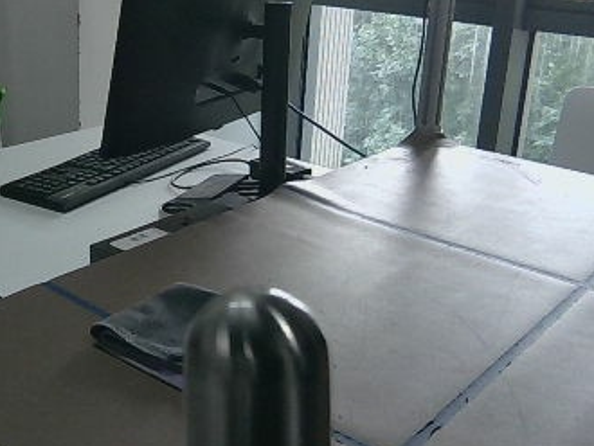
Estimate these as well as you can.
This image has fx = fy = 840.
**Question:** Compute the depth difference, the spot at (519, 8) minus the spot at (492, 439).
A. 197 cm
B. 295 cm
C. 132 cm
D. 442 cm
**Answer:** A.

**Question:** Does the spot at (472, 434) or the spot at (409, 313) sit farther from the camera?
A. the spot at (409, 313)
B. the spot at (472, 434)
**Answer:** A.

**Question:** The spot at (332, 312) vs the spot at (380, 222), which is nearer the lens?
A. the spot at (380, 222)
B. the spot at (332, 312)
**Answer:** B.

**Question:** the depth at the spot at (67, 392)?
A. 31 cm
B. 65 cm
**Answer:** B.

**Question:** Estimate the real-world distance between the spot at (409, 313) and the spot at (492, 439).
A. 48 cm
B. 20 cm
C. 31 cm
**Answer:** B.

